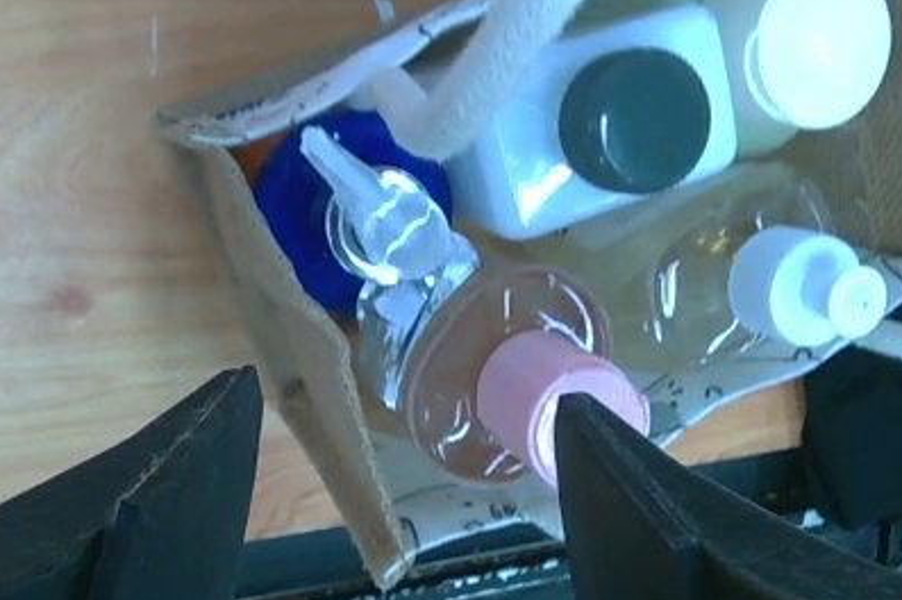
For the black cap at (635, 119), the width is 1.5 inches.
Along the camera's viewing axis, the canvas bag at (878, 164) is 11.4 inches out.
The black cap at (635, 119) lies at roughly 8.2 inches from the camera.
